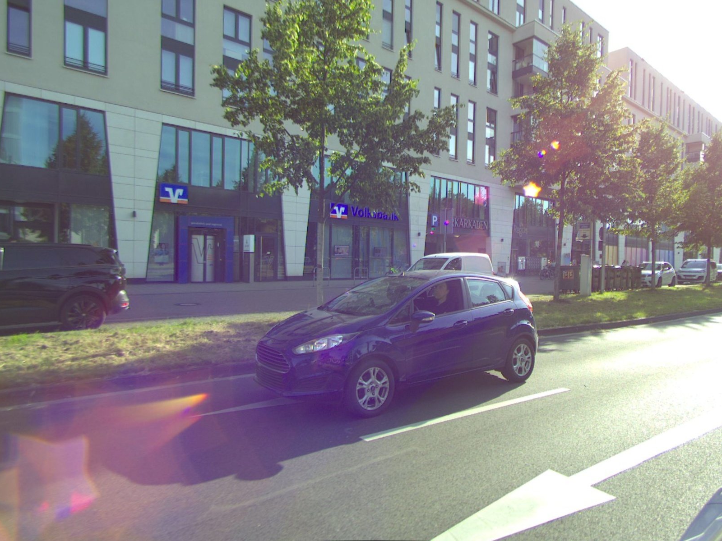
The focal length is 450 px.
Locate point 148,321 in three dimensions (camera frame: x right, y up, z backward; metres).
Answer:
(-4.81, -1.10, -10.34)

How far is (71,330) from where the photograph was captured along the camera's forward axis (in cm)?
817

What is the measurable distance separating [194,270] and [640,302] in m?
18.8

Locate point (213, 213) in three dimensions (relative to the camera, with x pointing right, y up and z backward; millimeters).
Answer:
(-7048, 2614, -21605)

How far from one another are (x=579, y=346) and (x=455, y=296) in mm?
4153

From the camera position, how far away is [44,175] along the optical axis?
688 inches

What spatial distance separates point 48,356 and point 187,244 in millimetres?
15285

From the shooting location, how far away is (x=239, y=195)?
73.1ft

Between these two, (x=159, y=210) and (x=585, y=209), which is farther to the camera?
(x=159, y=210)

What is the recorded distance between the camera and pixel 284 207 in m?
23.7

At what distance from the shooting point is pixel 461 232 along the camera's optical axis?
33.5 meters

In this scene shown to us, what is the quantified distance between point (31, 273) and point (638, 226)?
23.8 m

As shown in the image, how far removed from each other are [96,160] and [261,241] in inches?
405

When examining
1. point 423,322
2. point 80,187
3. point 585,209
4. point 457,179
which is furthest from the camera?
point 457,179

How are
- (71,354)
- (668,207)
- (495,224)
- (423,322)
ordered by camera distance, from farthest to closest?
(495,224)
(668,207)
(71,354)
(423,322)

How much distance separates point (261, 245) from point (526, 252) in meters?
23.1

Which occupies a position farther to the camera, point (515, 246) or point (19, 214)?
point (515, 246)

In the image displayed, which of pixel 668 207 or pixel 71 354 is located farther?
pixel 668 207

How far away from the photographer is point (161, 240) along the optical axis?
20450 mm

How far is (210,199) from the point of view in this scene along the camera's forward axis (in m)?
21.4

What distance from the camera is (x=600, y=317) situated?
38.6 ft

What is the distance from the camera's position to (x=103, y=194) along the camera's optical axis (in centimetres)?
1875

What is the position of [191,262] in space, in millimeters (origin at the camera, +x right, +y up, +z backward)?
(-7873, 347, -21068)
